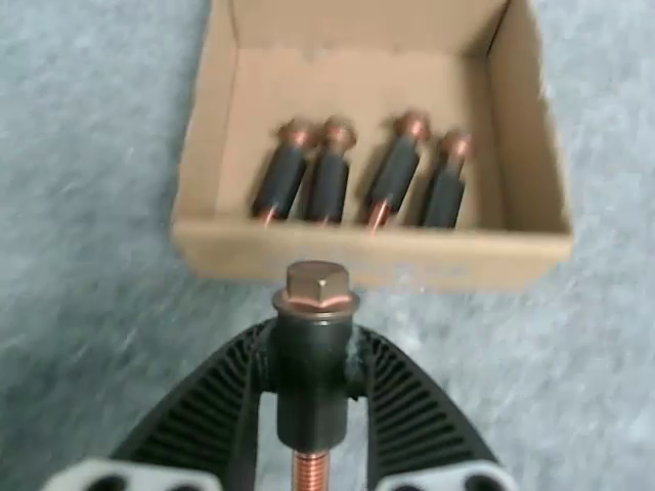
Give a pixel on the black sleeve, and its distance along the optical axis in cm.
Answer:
[308, 384], 10.5 cm

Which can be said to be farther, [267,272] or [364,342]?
[267,272]

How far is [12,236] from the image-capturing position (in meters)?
0.223

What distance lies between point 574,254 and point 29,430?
0.259 m

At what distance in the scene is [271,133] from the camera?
253mm

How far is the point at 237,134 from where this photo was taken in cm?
25.1

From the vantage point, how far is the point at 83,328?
0.676 ft

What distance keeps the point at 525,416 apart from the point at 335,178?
0.136 m

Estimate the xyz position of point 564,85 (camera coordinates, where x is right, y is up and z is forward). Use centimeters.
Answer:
(13.6, 9.7, 27.8)

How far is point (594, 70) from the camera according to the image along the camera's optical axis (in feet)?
0.933

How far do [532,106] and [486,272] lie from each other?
0.090 meters

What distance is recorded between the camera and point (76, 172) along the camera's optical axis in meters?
0.239

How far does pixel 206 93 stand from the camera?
0.210m

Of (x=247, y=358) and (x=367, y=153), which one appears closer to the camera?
(x=247, y=358)

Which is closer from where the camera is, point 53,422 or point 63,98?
point 53,422

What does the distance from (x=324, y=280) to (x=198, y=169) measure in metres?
0.121

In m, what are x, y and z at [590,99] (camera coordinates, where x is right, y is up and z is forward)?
(0.149, 0.087, 0.274)

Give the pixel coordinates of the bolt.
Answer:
(314,285)

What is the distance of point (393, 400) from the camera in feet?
0.309
